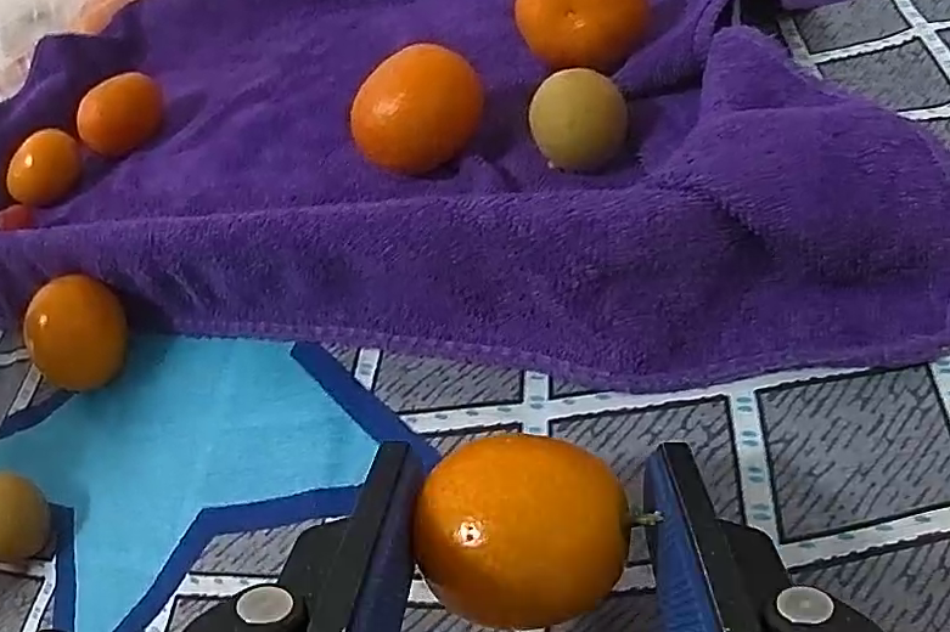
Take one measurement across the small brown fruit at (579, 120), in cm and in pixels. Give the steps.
True size ≈ 2.6 cm
Edges: (528, 120), (628, 120)
Size in the image = 628 - 528 = 100 px
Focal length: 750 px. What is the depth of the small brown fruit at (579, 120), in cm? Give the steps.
Distance from the camera = focal length × true size / size in the image = 750 × 2.6 / 100 = 19.5 cm
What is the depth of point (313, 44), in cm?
31.6
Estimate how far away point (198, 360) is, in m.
0.196
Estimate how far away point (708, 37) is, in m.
0.192
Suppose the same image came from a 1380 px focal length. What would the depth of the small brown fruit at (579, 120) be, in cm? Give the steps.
Distance from the camera = focal length × true size / size in the image = 1380 × 2.6 / 100 = 35.9 cm
